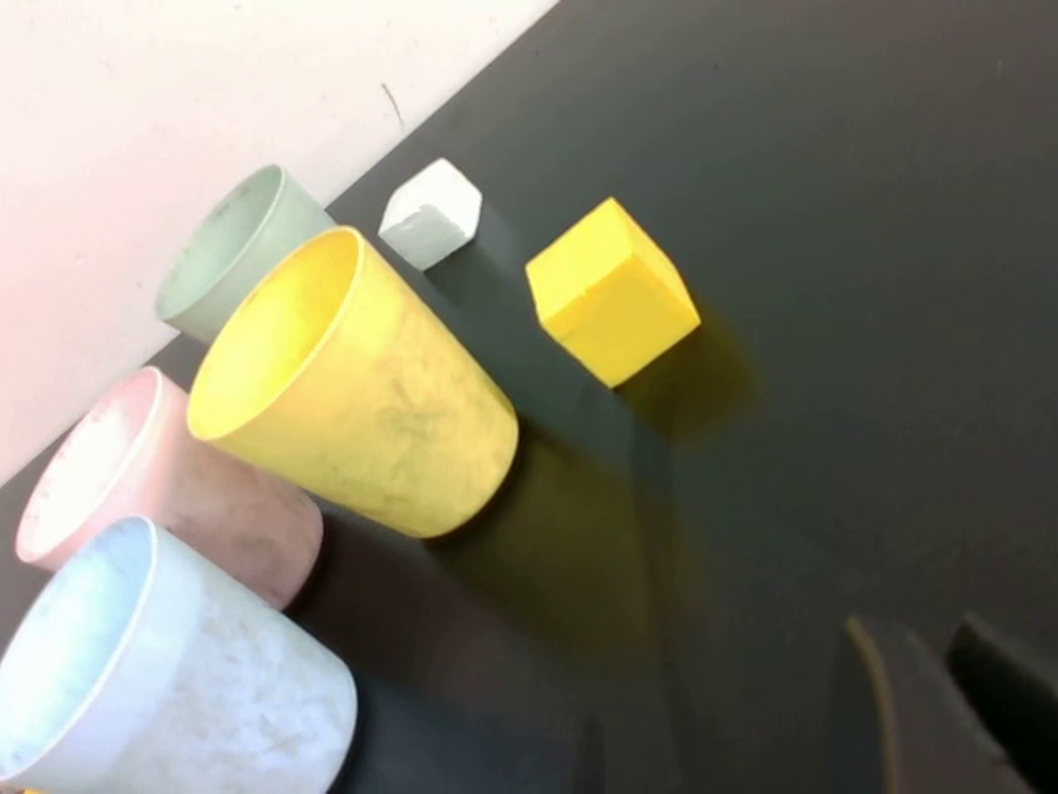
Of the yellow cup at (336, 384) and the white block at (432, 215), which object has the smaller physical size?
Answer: white block
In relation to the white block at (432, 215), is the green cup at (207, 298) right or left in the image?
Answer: left
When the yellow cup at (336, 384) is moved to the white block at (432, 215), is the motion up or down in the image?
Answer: up
